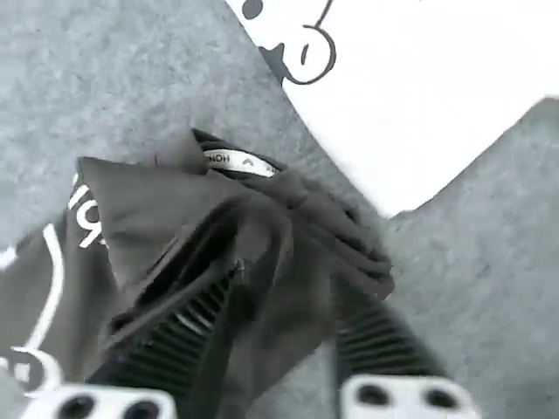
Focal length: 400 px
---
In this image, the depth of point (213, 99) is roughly 20.3 cm.
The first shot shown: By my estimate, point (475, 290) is 21.8 cm from the camera.
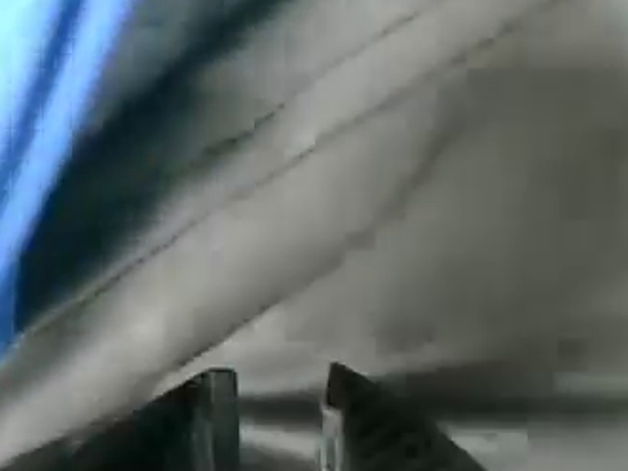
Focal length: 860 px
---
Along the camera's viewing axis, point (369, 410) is 12.0 cm out.
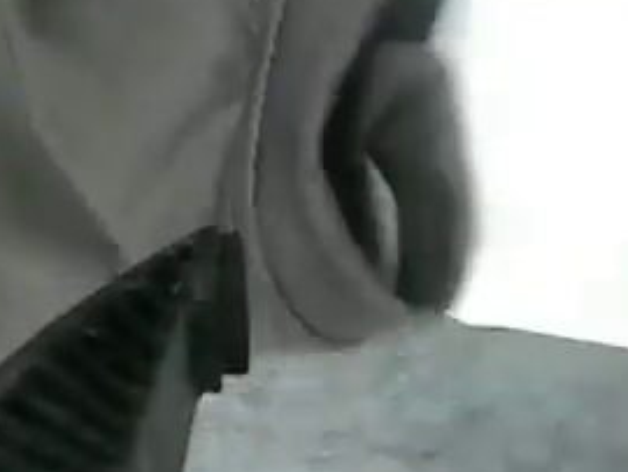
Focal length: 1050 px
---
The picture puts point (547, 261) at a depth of 19.1 cm.
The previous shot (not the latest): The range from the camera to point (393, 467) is 10.6 cm.
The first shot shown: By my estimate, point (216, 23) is 20.3 cm from the camera.
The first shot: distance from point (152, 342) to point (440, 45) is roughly 18.4 cm
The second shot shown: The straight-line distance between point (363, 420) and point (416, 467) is 1.3 cm.
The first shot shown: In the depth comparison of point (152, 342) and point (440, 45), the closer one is point (152, 342).
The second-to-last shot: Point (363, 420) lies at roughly 11.7 cm from the camera.
